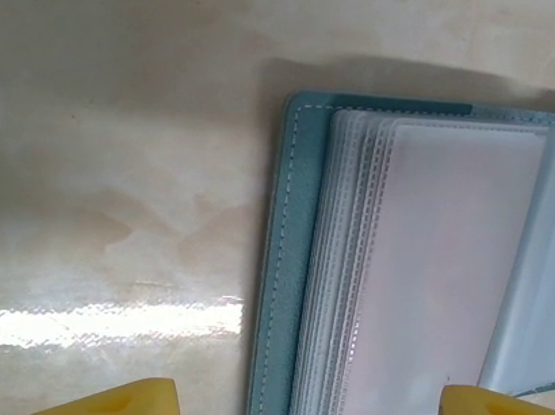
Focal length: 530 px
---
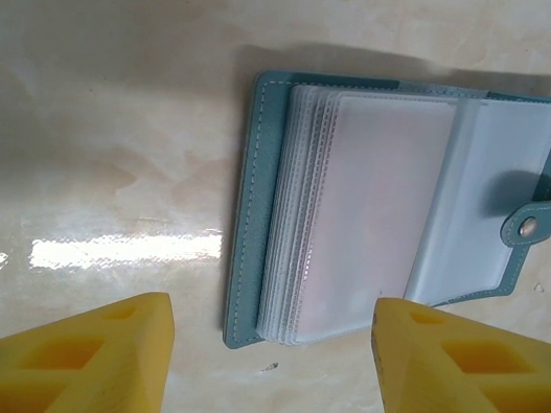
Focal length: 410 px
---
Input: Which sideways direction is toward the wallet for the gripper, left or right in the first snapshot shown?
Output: Right.
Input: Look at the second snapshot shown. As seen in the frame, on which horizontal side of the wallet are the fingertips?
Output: Left.
